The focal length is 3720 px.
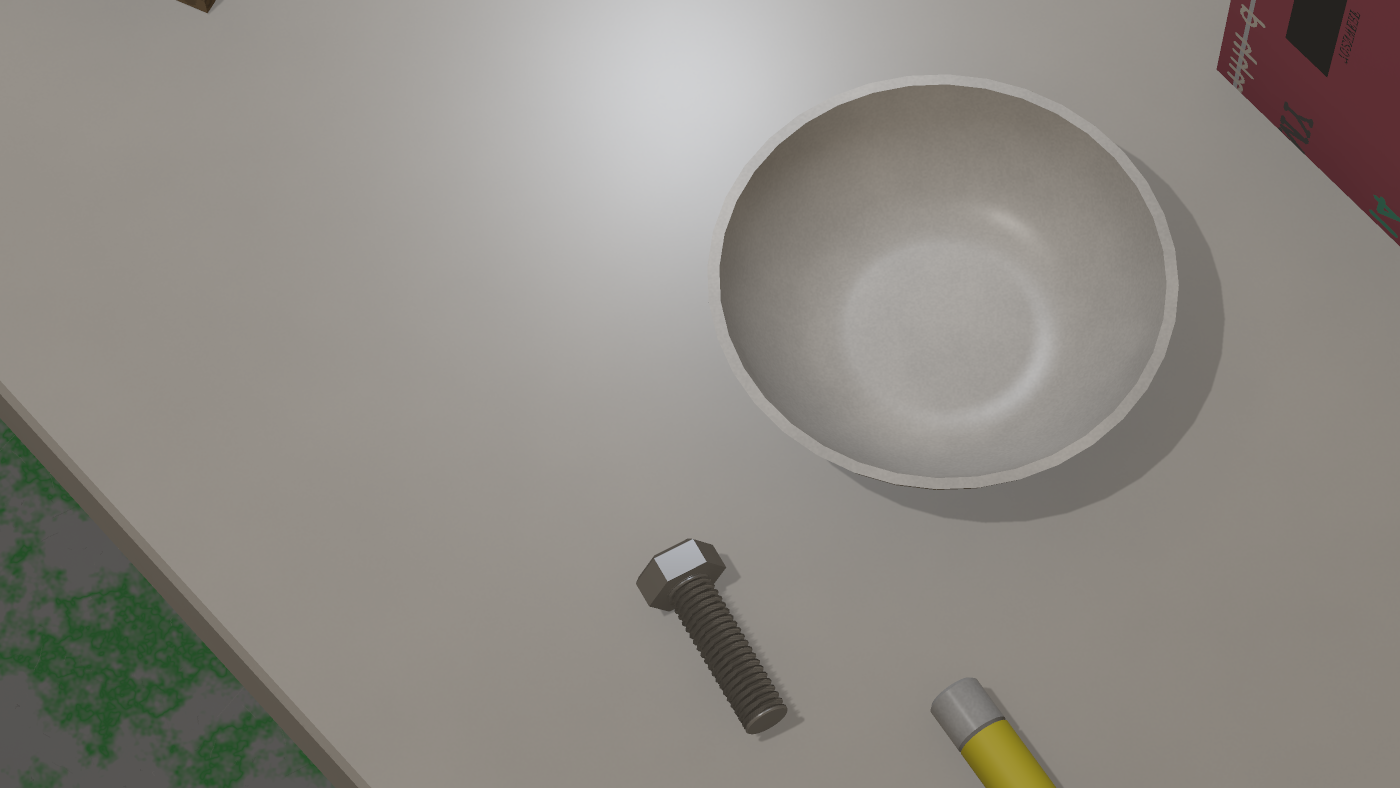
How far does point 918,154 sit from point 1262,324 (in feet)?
0.323

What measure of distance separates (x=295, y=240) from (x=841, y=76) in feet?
0.496

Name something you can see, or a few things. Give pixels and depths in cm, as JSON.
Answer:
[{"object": "bowl", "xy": [942, 281], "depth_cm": 95.7}]

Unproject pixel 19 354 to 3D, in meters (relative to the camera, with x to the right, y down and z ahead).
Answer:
(-0.175, -0.010, 0.957)

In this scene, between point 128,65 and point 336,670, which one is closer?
point 336,670

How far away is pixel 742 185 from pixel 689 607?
0.362ft

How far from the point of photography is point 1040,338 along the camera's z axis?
94.9cm

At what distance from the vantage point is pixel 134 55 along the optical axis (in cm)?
99.6

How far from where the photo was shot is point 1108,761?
902 millimetres

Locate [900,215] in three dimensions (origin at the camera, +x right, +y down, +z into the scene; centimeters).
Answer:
(5.2, -4.6, 96.5)

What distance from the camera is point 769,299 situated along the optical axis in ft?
3.105

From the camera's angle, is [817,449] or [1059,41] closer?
[817,449]

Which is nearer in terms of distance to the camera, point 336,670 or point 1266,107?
point 336,670

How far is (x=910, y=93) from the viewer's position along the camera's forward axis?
0.954m

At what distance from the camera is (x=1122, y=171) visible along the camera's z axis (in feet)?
3.086

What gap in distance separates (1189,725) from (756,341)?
14.4 centimetres

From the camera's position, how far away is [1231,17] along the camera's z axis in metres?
0.963

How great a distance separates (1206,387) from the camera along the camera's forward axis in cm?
94.7
